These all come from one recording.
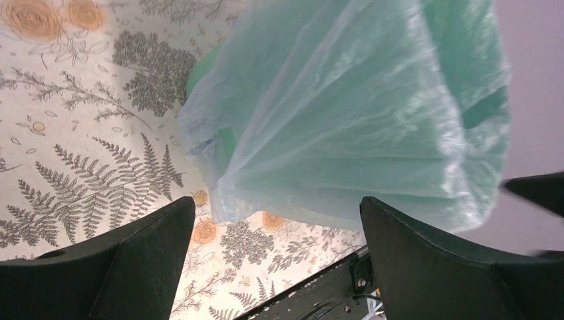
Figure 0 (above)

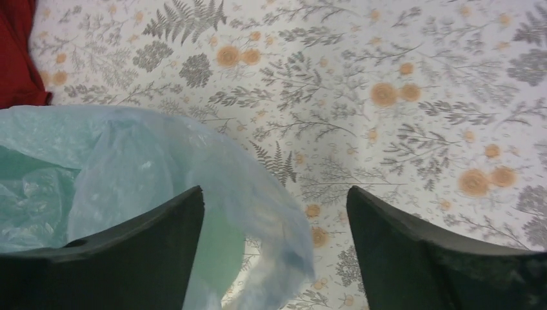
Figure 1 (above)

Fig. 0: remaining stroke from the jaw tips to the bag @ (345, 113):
0.043m.
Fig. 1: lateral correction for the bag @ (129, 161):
0.088m left.
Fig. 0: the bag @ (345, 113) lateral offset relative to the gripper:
0.037m right.
